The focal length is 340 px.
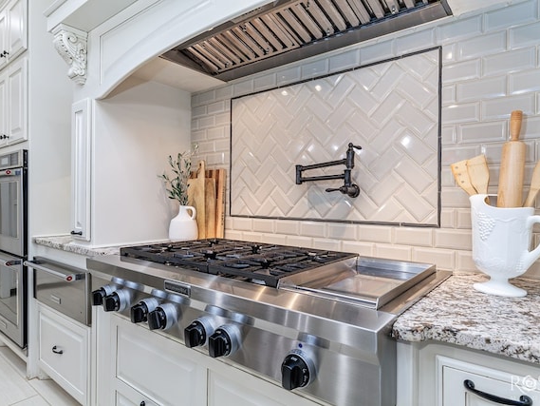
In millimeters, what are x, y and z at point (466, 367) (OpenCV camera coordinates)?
(419, 350, 721)

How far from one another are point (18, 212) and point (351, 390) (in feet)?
7.76

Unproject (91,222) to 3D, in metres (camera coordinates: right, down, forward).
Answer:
(-0.96, 0.10, 1.82)

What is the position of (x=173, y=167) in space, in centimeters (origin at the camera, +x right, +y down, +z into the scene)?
(-63, -23, 220)

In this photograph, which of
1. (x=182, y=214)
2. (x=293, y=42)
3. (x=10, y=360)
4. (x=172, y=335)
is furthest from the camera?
(x=10, y=360)

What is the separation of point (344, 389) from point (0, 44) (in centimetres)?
327

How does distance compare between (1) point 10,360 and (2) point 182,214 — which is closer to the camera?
(2) point 182,214

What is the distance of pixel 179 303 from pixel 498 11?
1.51 metres

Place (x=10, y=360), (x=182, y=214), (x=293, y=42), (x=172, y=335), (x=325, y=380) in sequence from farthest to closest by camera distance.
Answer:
(x=10, y=360) > (x=182, y=214) > (x=293, y=42) > (x=172, y=335) > (x=325, y=380)

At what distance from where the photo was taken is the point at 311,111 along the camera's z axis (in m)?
1.67

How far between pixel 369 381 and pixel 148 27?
163 centimetres

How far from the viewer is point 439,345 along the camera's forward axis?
753mm

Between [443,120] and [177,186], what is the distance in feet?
4.88

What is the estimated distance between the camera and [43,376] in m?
2.20

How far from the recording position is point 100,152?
1.85 m

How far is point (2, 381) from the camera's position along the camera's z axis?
7.12 ft

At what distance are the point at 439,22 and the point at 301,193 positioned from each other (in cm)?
91

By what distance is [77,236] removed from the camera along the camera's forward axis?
6.19ft

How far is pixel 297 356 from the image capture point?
802 millimetres

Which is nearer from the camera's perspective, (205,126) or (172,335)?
(172,335)

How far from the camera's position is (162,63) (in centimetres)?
179

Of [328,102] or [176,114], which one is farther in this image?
[176,114]

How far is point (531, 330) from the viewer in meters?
0.70
